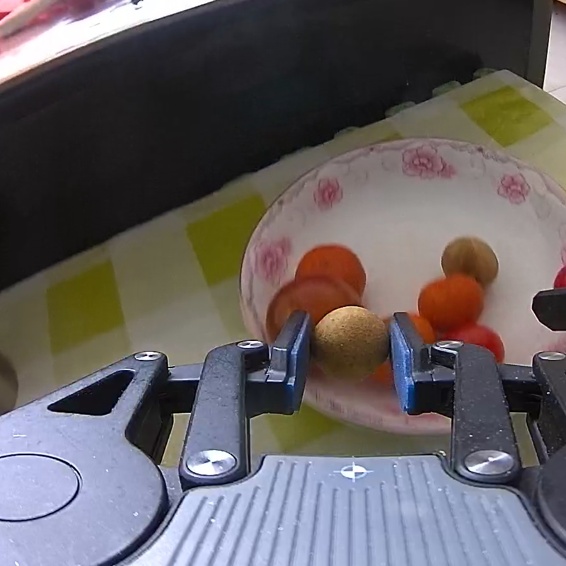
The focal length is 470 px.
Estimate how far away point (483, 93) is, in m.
0.360
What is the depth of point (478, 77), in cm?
37.2
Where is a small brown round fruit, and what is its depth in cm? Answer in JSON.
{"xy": [352, 341], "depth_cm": 13.8}
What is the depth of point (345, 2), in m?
0.280
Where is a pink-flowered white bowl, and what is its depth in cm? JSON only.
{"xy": [418, 193], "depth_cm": 28.1}
